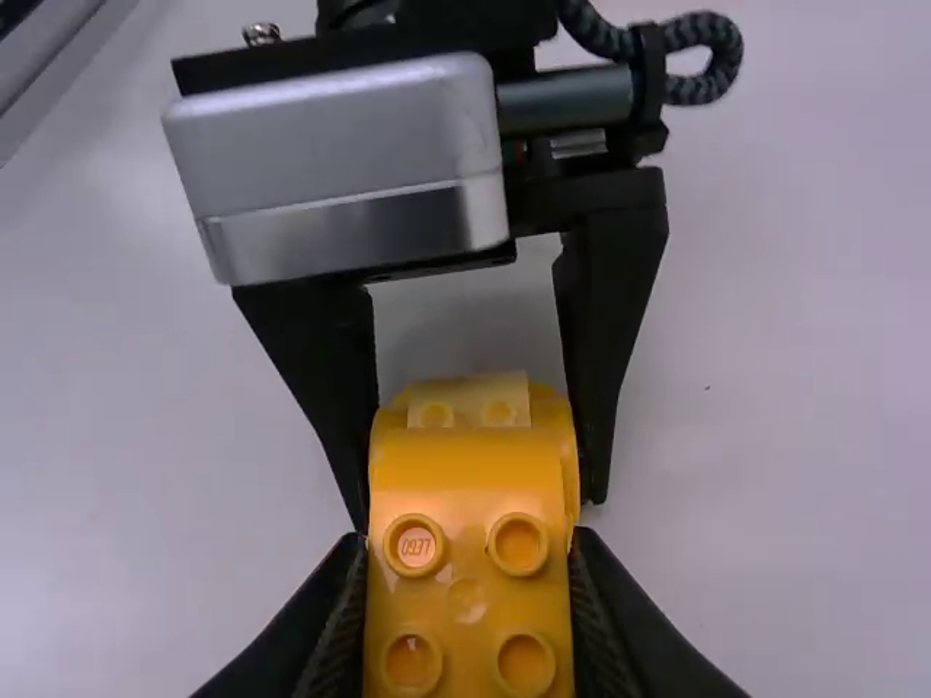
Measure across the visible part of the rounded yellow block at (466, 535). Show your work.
True size: about 3.2 cm
Endpoints: (368, 534), (573, 538)
Apparent size = sqrt((573 - 368)^2 + (538 - 534)^2) = 205 px
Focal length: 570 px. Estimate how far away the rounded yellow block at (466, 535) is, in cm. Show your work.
Depth = focal length * true size / apparent size = 570 * 3.2 / 205 = 8.9 cm
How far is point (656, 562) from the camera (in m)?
0.158
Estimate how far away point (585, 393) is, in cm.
14.2
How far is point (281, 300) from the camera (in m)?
0.129
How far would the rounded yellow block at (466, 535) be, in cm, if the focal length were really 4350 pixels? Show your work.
Depth = focal length * true size / apparent size = 4350 * 3.2 / 205 = 67.9 cm
